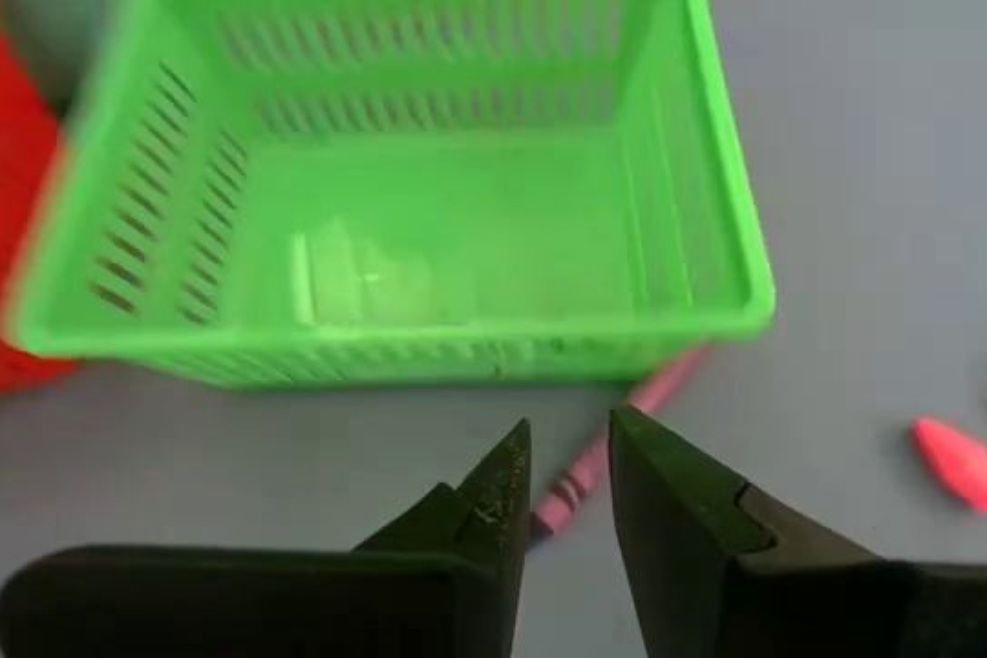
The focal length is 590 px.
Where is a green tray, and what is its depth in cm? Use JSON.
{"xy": [384, 201], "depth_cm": 19.4}
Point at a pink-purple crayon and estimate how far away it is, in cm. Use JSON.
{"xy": [583, 477], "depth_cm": 15.0}
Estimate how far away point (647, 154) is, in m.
0.17
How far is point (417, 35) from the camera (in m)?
0.17
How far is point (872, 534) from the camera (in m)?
0.15
